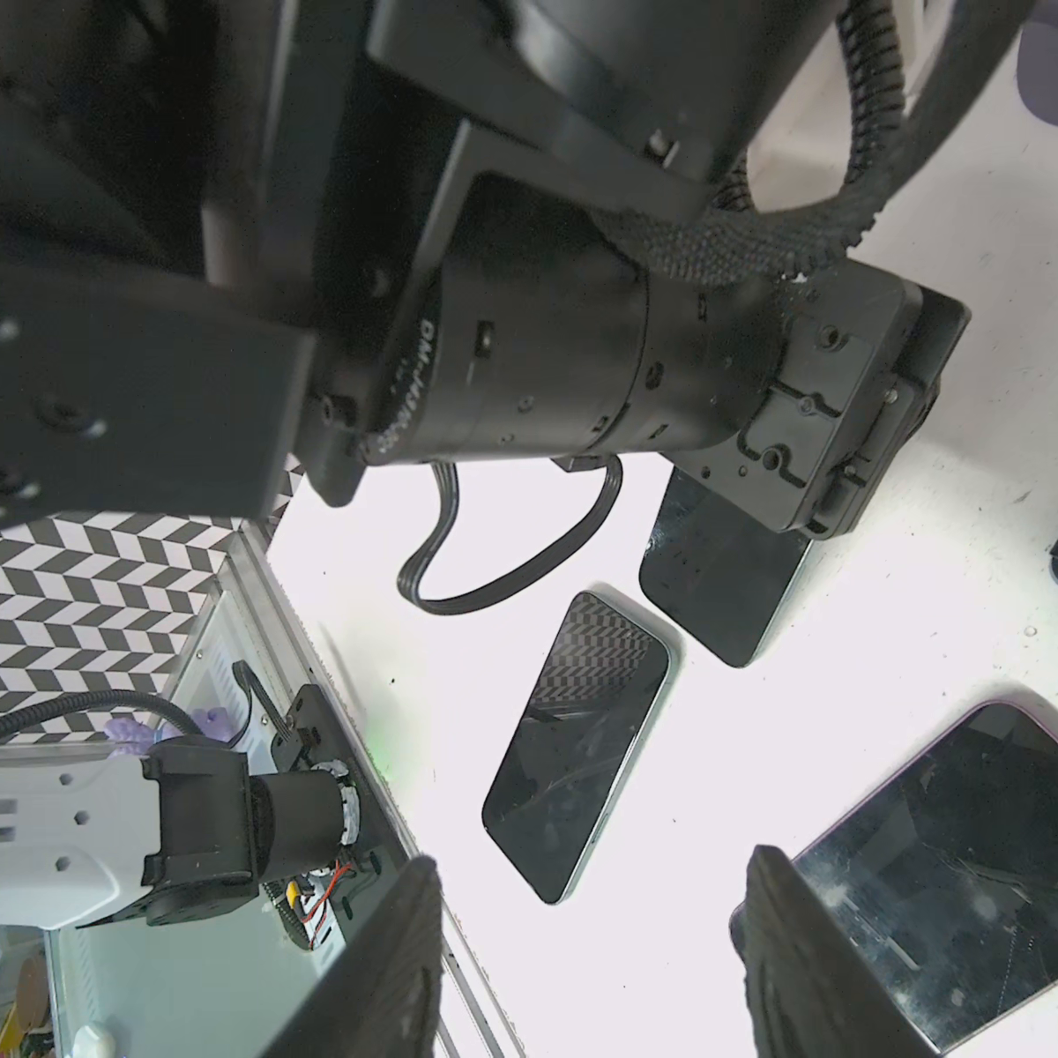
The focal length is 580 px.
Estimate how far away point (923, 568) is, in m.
0.237
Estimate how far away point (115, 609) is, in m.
0.570
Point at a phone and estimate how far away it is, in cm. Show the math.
Position in the image: (555, 784)
Opposite edges: (518, 871), (629, 618)
Apparent size = √((629 - 518)² + (871 - 618)²) = 276 px
Actual size ≈ 14.6 cm
Distance = focal length × actual size / apparent size = 580 × 14.6 / 276 = 30.7 cm
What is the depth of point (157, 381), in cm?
6.9
